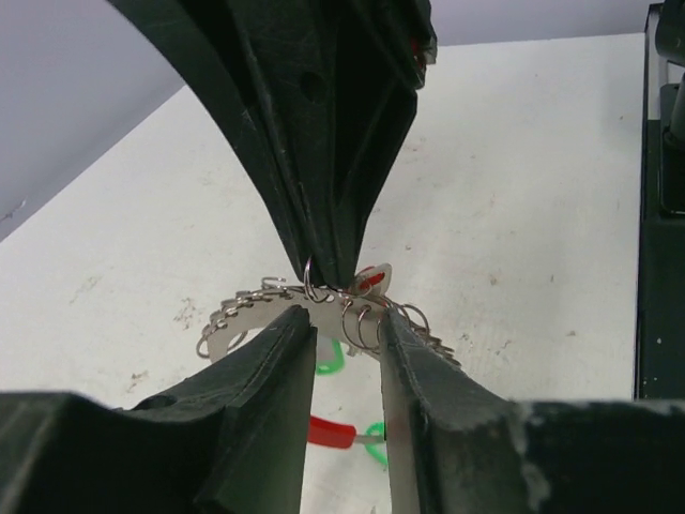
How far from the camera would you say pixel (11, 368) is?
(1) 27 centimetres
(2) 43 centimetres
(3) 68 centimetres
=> 2
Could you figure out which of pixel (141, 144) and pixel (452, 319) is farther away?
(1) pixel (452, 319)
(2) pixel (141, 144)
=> 2
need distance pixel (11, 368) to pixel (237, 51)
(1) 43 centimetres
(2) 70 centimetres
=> 1
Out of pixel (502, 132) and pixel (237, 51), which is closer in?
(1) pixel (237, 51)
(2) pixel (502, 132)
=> 1
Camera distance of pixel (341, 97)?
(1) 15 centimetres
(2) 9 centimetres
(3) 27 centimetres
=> 1
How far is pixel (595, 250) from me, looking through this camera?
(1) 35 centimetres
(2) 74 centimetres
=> 1
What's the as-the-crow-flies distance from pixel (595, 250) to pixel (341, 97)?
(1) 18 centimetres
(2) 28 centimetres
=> 2
